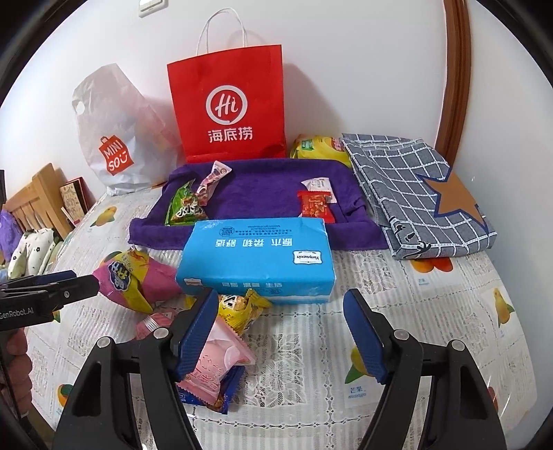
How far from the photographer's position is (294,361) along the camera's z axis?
7.05 inches

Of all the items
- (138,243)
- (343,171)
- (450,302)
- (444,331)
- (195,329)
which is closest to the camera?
(195,329)

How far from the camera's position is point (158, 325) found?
15.3 centimetres

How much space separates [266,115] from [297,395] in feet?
1.420

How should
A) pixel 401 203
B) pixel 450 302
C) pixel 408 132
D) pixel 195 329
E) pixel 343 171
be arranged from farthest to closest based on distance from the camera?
pixel 408 132 → pixel 343 171 → pixel 401 203 → pixel 450 302 → pixel 195 329

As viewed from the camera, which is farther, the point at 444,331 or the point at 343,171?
the point at 343,171

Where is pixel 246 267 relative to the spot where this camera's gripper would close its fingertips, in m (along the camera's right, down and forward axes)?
(-0.033, -0.007, 0.064)

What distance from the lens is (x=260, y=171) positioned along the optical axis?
0.419 metres

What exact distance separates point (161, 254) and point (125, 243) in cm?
9.5

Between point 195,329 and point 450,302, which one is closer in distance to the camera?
point 195,329

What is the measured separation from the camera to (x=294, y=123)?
1.570ft

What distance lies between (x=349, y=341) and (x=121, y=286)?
252 mm

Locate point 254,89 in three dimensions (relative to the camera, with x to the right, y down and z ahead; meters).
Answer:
(-0.049, -0.272, 0.325)

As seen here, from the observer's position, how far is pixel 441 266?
24.8 centimetres

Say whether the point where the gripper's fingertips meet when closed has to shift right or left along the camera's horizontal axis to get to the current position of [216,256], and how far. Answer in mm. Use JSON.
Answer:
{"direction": "left", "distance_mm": 64}

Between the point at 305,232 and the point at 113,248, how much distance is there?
1.071 feet

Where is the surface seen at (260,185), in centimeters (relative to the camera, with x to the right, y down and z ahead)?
(-3.9, -9.7, 40.0)

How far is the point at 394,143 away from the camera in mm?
422

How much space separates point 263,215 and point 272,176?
0.123 m

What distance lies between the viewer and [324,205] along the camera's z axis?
315 mm

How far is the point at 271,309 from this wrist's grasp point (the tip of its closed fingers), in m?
0.103

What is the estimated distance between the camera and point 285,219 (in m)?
0.238

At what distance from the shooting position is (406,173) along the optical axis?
382mm

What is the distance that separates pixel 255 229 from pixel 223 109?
28.6 cm

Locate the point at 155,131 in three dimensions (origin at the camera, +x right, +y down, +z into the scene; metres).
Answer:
(-0.276, -0.229, 0.366)

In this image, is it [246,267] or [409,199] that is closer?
[246,267]

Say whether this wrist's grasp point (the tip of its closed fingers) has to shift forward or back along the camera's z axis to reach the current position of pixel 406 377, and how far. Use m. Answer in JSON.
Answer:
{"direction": "back", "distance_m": 0.081}
